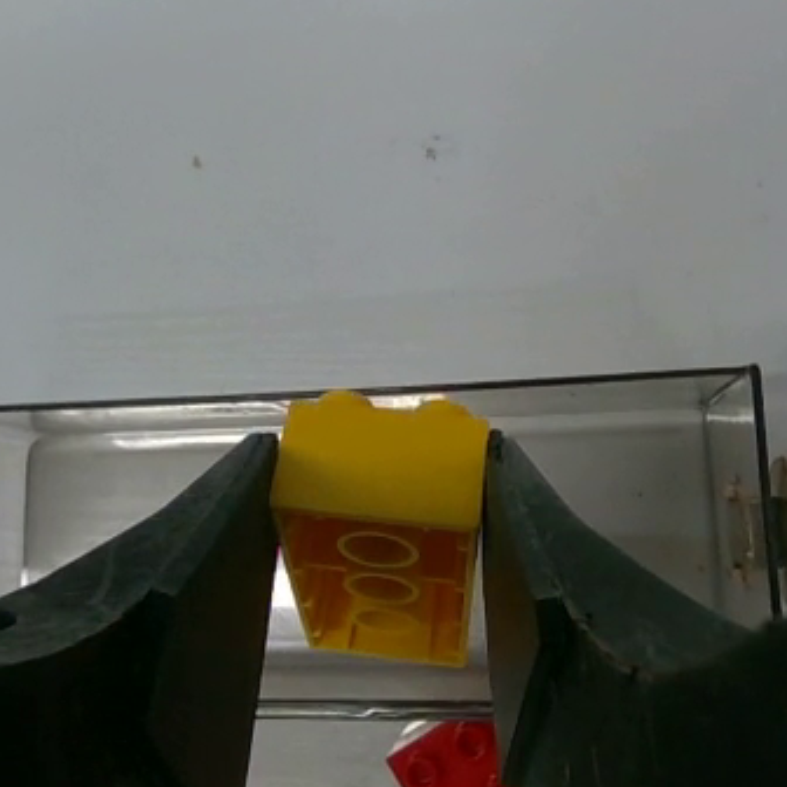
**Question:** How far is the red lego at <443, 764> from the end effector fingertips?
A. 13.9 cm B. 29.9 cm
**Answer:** A. 13.9 cm

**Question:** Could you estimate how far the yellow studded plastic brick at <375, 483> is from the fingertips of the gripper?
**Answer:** 1.5 cm.

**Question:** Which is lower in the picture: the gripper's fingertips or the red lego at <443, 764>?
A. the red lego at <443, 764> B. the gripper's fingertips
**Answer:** A. the red lego at <443, 764>

